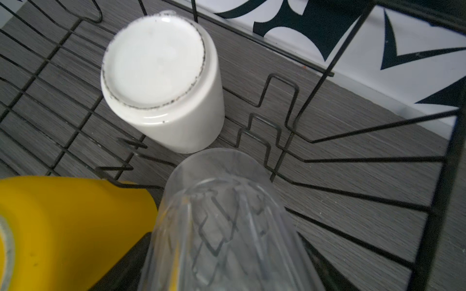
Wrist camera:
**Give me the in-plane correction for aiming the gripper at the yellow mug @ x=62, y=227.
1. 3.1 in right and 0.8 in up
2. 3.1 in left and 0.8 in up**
2.

